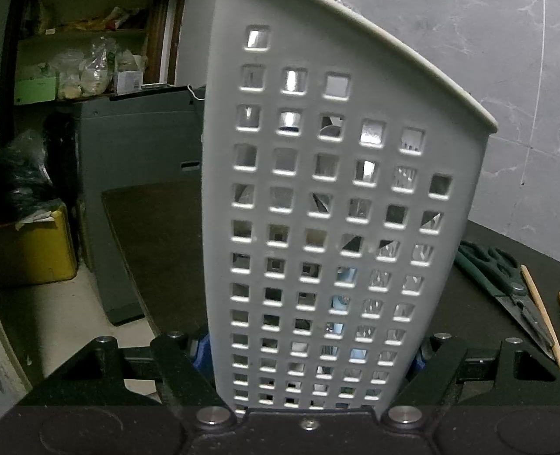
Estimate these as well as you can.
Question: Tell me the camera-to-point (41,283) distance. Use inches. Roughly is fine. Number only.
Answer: 50

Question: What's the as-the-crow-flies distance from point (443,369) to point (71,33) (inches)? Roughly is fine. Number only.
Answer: 80

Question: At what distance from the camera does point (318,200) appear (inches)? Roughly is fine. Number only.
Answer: 3

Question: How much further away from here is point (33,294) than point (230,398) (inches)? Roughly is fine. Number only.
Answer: 43

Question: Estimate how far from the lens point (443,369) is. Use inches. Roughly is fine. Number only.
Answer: 3

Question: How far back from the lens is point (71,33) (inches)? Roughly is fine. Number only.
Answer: 50

